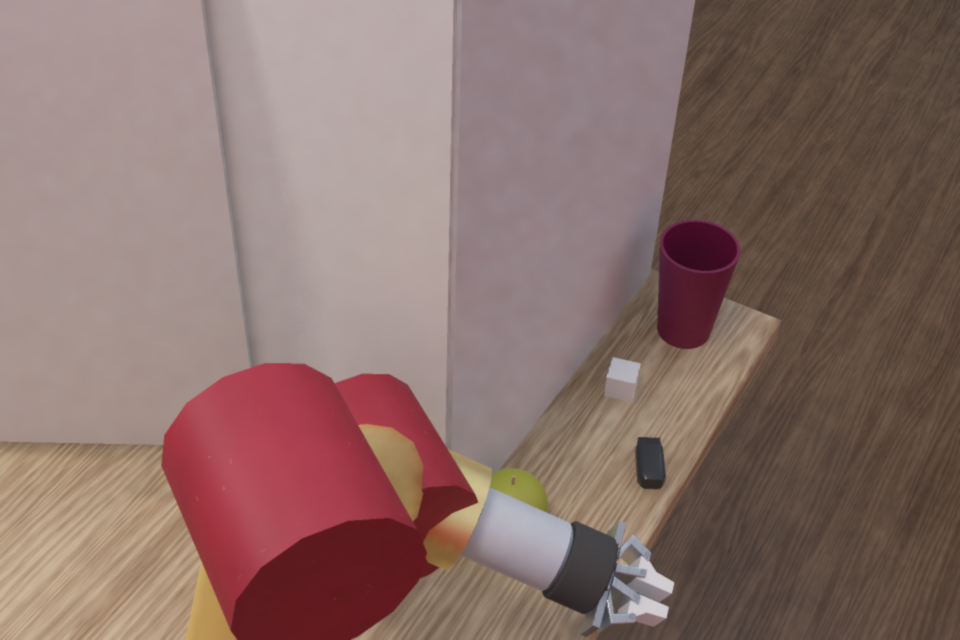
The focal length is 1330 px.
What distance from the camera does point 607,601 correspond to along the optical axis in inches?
37.86

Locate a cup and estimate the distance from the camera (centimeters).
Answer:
(690, 288), 125.9 centimeters

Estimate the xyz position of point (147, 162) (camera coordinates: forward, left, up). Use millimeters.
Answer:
(987, 247, 117)

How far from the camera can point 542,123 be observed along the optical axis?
97.3 centimetres

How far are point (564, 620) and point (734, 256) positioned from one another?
15.52 inches

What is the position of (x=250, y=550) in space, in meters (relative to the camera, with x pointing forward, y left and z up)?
(0.638, 0.110, -0.111)

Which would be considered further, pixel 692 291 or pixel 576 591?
pixel 692 291

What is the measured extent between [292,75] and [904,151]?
2481 millimetres

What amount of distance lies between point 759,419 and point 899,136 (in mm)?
1010

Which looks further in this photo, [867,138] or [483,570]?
[867,138]

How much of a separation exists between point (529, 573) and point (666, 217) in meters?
2.028

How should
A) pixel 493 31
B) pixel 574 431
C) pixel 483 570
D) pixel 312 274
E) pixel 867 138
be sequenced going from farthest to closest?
pixel 867 138 → pixel 574 431 → pixel 483 570 → pixel 312 274 → pixel 493 31

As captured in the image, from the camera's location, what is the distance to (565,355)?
4.110 feet

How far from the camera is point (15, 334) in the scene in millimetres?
1116

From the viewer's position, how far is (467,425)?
1.089m

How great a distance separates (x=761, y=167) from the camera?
9.984 ft

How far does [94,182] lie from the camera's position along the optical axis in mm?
1001

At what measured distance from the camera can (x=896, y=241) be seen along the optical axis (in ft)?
9.427
